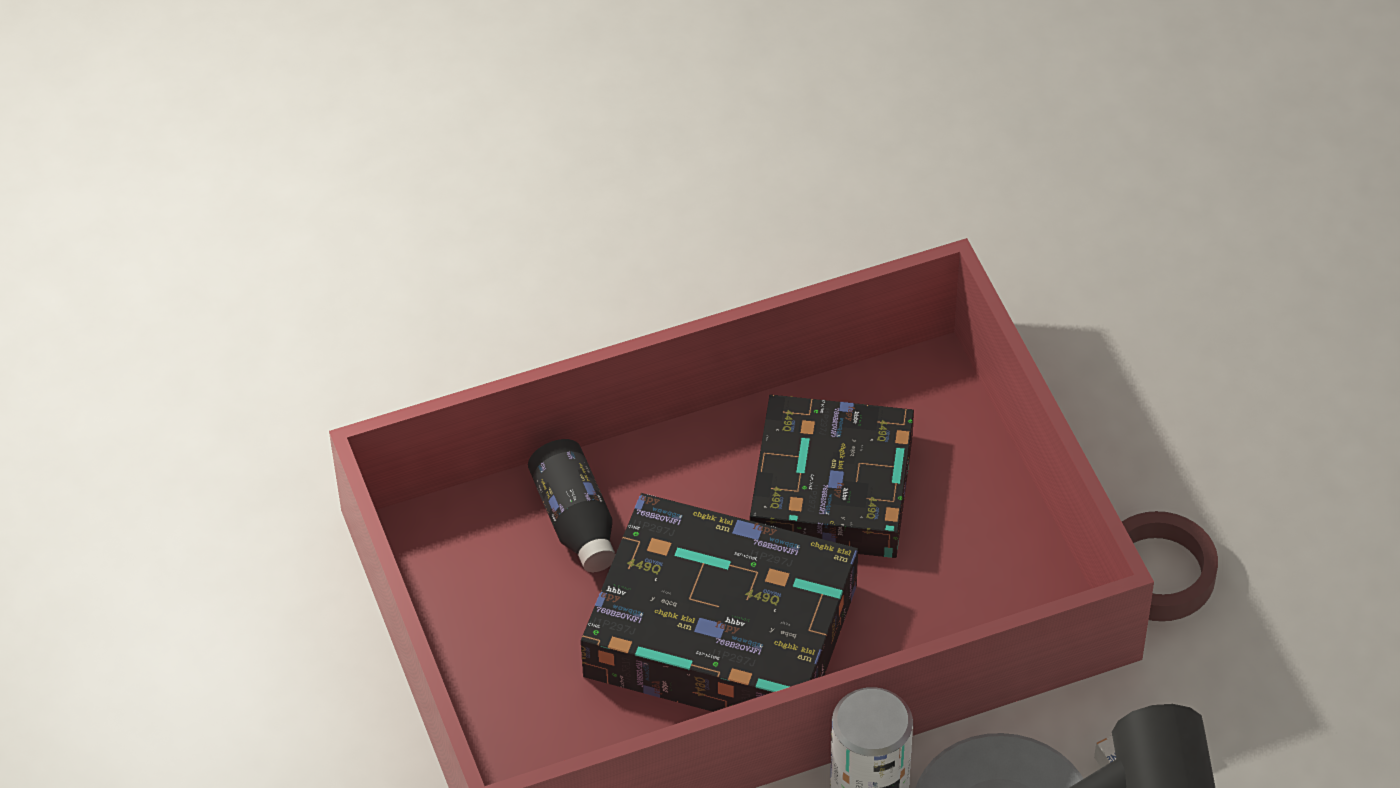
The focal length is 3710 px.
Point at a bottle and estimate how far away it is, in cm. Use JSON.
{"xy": [573, 502], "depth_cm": 324.3}
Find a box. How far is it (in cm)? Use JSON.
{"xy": [834, 471], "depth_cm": 327.1}
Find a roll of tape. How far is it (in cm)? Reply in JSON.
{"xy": [1192, 542], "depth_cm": 325.5}
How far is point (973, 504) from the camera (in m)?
3.30
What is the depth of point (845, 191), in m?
3.52
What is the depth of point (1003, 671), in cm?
312.8
